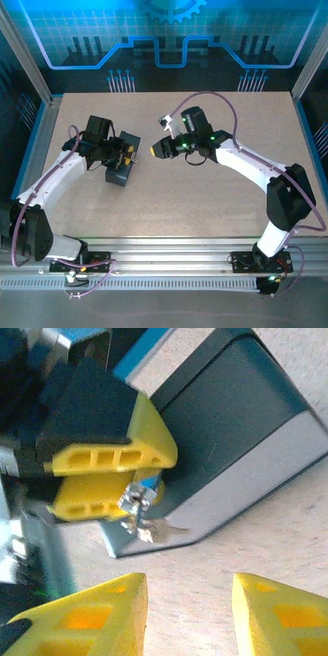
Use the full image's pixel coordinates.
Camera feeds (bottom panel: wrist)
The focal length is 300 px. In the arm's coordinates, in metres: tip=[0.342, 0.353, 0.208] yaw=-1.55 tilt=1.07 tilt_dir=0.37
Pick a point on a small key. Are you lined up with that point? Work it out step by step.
Small key: at (157, 531)
Where the gripper would land if lowered straight down: (316, 618)
Gap right in the image ≈ -0.051 m
Gap up in the image ≈ 0.042 m
Image right, in the arm's axes = (cos(yaw), sin(yaw)) = (cos(-1.55), sin(-1.55)) = (0.021, -1.000)
Image up, in the arm's axes = (-sin(yaw), cos(yaw)) = (1.000, 0.021)
Move = gap right × image right + gap up × image up = -0.051 × (0.021, -1.000) + 0.042 × (1.000, 0.021) = (0.041, 0.052) m
New position = tip + move = (0.342, 0.353) + (0.041, 0.052) = (0.383, 0.405) m
Length of the move = √(0.041² + 0.052²) = 0.066 m
Lined up (within 0.02 m)? 0.066 ≥ 0.02, so no
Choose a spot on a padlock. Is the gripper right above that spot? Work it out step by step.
Padlock: at (134, 499)
Where the gripper would land if lowered straight down: (316, 618)
Gap right in the image ≈ -0.051 m
Gap up in the image ≈ 0.054 m
Image right, in the arm's axes = (cos(yaw), sin(yaw)) = (cos(-1.55), sin(-1.55)) = (0.021, -1.000)
Image up, in the arm's axes = (-sin(yaw), cos(yaw)) = (1.000, 0.021)
Move = gap right × image right + gap up × image up = -0.051 × (0.021, -1.000) + 0.054 × (1.000, 0.021) = (0.053, 0.052) m
New position = tip + move = (0.342, 0.353) + (0.053, 0.052) = (0.395, 0.405) m
Length of the move = √(0.053² + 0.052²) = 0.074 m
Lined up (within 0.02 m)? 0.074 ≥ 0.02, so no
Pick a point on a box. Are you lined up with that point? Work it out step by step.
Box: at (244, 422)
Where the gripper would land if lowered straight down: (316, 618)
Gap right in the image ≈ 0.011 m (measured in the arm's xy plane; from this camera angle, the point appears left of the landing spot)
Gap up in the image ≈ 0.091 m
Image right, in the arm's axes = (cos(yaw), sin(yaw)) = (cos(-1.55), sin(-1.55)) = (0.021, -1.000)
Image up, in the arm's axes = (-sin(yaw), cos(yaw)) = (1.000, 0.021)
Move = gap right × image right + gap up × image up = 0.011 × (0.021, -1.000) + 0.091 × (1.000, 0.021) = (0.091, -0.009) m
New position = tip + move = (0.342, 0.353) + (0.091, -0.009) = (0.433, 0.344) m
Length of the move = √(0.091² + (-0.009)²) = 0.091 m
Lined up (within 0.02 m)? 0.091 ≥ 0.02, so no
